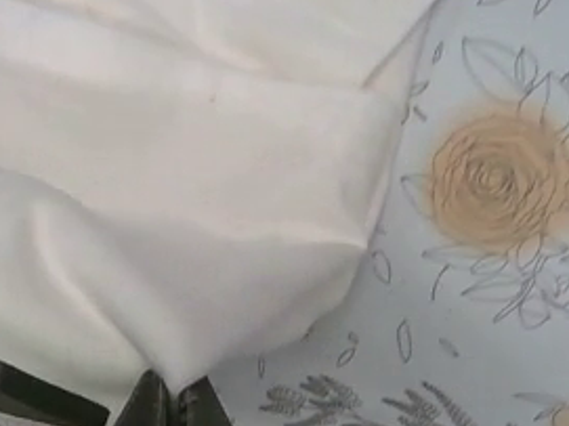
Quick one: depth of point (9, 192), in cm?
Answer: 15.5 centimetres
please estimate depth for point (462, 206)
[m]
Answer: 0.266 metres
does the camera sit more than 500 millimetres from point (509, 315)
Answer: nope
